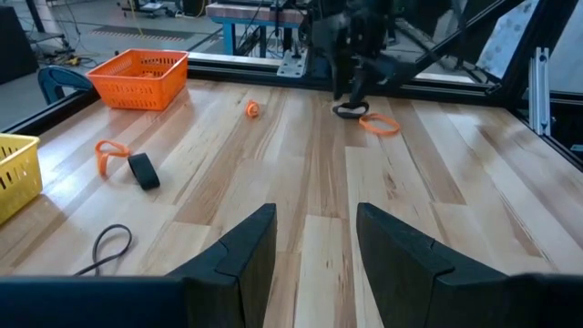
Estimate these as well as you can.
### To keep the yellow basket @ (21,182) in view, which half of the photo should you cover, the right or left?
right

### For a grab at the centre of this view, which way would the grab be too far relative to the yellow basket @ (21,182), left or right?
right

